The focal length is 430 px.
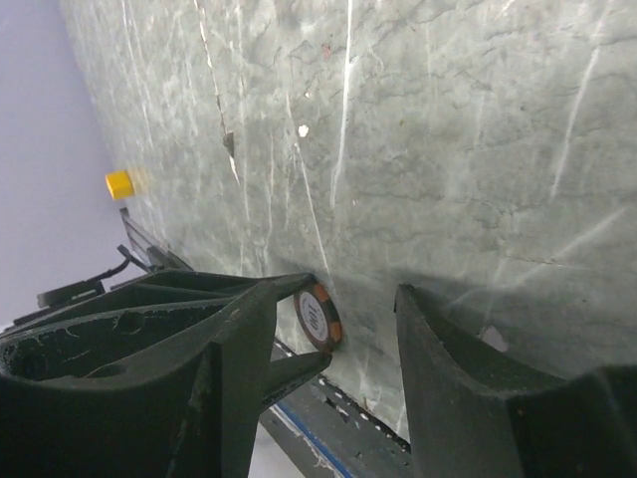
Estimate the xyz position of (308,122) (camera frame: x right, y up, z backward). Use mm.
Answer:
(-4, 45, -169)

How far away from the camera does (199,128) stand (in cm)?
28.3

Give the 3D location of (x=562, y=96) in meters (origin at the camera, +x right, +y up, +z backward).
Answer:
(0.050, 0.029, -0.084)

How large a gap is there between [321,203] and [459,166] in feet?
0.251

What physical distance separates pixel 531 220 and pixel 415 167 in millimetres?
39

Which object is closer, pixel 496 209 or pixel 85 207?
pixel 496 209

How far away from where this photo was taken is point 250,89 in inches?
7.99

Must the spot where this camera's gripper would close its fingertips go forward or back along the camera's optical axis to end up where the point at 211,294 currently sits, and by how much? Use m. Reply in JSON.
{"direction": "forward", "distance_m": 0.049}

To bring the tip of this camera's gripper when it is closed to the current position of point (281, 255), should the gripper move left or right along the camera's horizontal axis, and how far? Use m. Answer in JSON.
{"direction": "left", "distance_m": 0.025}

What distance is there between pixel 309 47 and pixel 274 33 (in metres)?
0.025

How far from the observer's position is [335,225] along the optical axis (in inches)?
6.95

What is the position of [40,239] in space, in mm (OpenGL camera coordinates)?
(-418, -1, -679)

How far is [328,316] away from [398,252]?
67 mm

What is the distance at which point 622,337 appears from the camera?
0.292ft

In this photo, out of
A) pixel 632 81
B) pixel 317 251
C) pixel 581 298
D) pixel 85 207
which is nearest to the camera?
pixel 632 81

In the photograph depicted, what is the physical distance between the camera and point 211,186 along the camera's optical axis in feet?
0.984

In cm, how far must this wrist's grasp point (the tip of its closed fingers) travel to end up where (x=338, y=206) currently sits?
3.7

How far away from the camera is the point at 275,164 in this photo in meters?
0.207

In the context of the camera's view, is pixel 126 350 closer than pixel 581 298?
No

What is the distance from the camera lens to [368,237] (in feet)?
0.524

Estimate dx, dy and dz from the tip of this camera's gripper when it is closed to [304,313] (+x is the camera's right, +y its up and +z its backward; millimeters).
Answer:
(-13, -20, -75)

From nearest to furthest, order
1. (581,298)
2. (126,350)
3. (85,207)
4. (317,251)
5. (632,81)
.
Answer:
(632,81) → (581,298) → (126,350) → (317,251) → (85,207)

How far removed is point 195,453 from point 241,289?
0.137m

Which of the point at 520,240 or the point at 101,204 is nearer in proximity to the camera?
the point at 520,240

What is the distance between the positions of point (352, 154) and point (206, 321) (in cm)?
7.7

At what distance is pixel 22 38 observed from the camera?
0.622 metres

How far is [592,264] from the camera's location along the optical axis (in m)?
0.090
